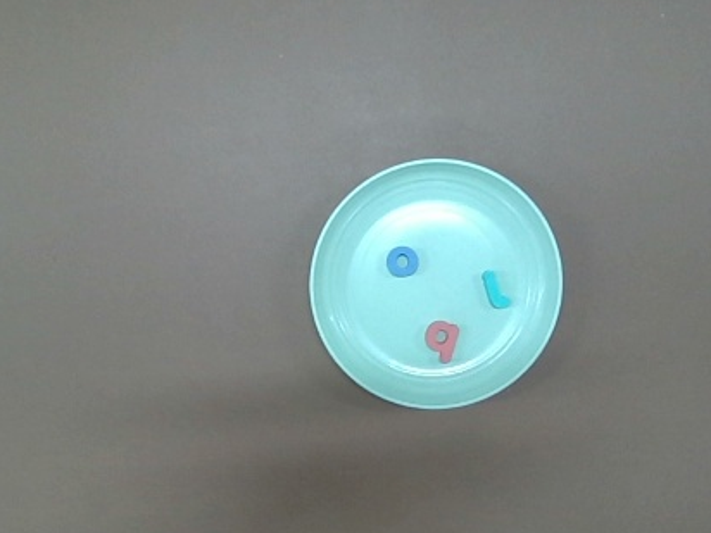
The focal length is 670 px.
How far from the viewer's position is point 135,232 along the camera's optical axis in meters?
0.55

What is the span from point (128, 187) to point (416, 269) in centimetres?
24.7

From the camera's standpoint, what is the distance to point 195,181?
55.1 centimetres

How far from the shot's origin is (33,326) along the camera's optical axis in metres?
0.56

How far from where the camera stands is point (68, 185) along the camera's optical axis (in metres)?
0.55

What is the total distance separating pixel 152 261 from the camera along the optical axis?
0.55m

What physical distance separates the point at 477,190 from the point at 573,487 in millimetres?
264

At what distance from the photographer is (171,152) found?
0.55 meters

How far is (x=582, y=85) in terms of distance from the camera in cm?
54.9

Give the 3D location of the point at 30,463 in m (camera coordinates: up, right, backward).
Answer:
(-0.171, -0.284, -0.561)

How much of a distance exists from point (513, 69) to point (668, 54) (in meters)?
0.12

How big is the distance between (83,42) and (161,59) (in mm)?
65

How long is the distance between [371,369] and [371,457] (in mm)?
81

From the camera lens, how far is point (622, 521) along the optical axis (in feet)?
1.84

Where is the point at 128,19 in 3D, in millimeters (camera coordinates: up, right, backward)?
(199, -184, -546)

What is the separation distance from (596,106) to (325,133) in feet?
0.71

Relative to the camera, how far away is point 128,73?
0.55 m

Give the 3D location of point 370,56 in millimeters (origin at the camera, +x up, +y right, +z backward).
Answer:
(168, 11, -547)
